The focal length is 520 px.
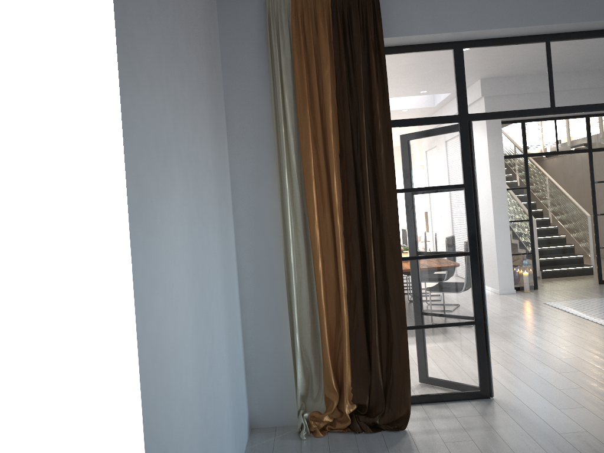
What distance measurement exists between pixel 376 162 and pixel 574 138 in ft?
20.1

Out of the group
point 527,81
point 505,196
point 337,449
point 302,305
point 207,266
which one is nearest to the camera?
point 207,266

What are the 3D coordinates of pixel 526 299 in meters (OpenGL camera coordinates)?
(3.25, -1.25, -7.57)

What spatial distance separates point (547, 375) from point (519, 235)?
171 inches

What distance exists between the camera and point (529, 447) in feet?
10.3

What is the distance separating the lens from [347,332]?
3.57 meters

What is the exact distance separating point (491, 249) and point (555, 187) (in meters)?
3.13

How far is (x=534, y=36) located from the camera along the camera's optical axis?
3.93 metres

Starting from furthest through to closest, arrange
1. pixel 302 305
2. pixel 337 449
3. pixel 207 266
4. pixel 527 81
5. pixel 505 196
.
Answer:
pixel 505 196
pixel 527 81
pixel 302 305
pixel 337 449
pixel 207 266

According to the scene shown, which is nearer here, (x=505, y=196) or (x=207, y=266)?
(x=207, y=266)

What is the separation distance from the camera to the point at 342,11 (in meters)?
3.66

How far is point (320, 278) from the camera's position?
359cm

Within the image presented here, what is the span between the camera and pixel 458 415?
3.67 m

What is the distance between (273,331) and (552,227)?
27.9 ft

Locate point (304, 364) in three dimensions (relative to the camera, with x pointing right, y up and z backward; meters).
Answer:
(0.01, -1.06, -3.66)

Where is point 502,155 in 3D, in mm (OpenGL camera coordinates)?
(3115, 890, -8111)

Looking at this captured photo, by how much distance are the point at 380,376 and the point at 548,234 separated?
26.9ft

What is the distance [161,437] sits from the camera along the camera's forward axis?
1653 millimetres

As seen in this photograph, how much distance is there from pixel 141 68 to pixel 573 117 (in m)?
8.20

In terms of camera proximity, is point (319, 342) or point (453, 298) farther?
point (453, 298)

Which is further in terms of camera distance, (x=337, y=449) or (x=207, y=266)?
(x=337, y=449)

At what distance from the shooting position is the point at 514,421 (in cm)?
351

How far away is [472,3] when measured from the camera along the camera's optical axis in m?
3.73
